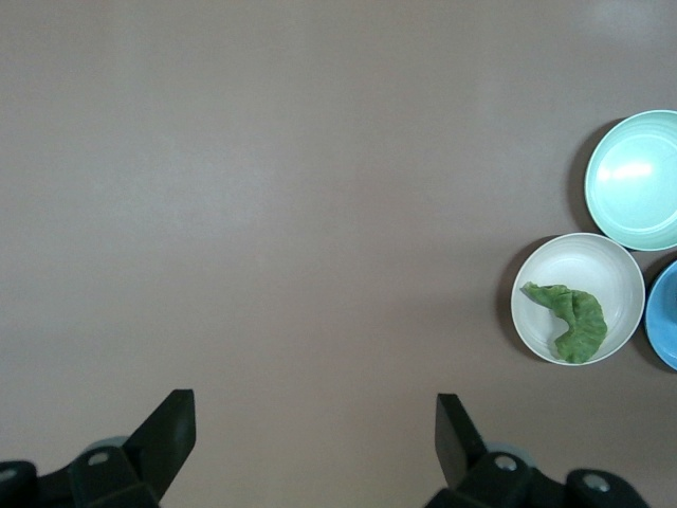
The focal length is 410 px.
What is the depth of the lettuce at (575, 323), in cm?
62.0
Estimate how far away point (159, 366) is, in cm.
63.2
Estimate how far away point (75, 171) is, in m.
0.599
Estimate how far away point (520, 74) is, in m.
0.587
